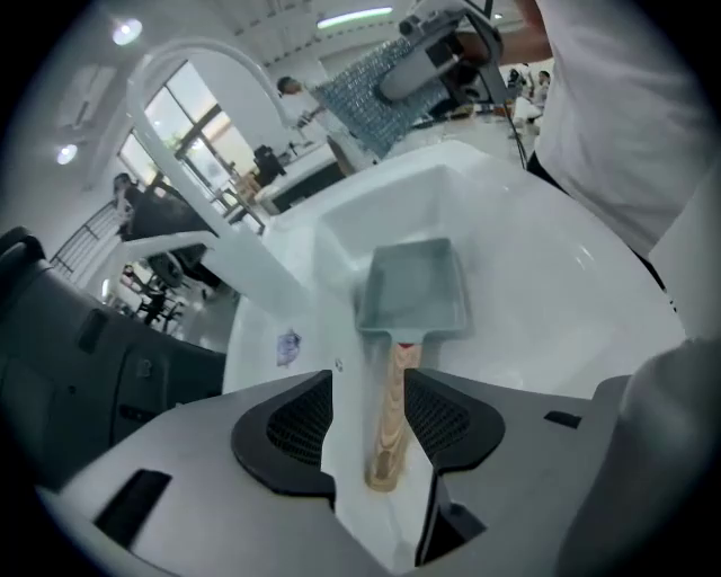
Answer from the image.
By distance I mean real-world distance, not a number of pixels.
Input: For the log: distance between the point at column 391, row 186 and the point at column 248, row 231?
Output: 0.269m.
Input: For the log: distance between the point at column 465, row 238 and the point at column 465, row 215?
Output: 0.044m.
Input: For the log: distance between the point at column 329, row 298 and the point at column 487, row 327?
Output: 0.242m.
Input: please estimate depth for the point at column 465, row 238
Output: 0.299m.
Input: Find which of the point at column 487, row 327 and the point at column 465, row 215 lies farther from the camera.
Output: The point at column 465, row 215.
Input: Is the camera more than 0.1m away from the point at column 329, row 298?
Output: Yes.
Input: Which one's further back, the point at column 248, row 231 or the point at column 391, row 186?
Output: The point at column 391, row 186.
